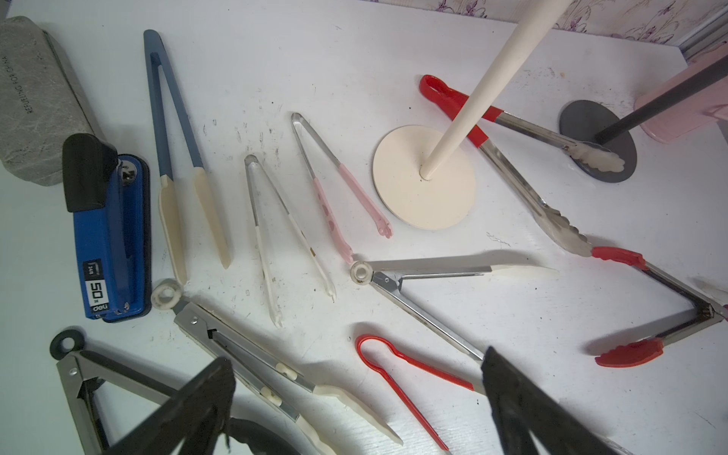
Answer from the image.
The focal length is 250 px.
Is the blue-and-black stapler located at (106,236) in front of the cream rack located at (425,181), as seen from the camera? yes
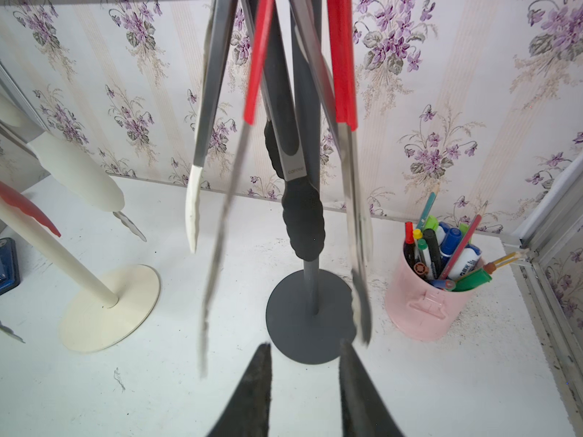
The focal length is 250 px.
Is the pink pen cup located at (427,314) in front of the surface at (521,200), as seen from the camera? yes
